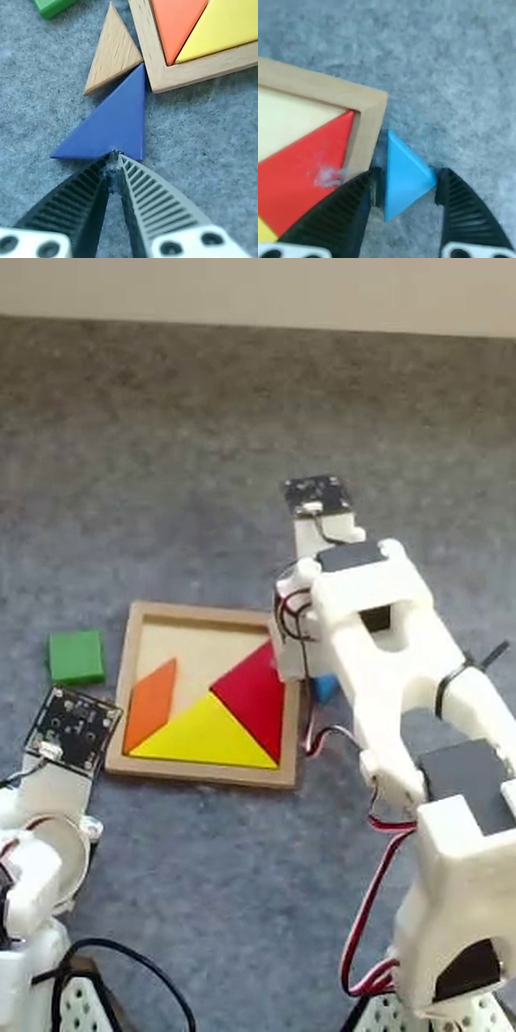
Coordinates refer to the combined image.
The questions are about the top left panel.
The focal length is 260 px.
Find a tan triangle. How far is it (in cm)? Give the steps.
Pixel: (114, 50)
Edge pixels: (96, 48), (142, 61)
Size in the image = sqrt((142 - 96)^2 + (61 - 48)^2) = 48 px
Actual size ≈ 2.3 cm
Depth = focal length * actual size / size in the image = 260 * 2.3 / 48 = 12.5 cm
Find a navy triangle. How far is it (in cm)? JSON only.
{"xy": [109, 122], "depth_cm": 12.2}
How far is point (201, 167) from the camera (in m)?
0.124
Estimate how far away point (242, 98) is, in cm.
12.3
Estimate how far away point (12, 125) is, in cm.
14.0
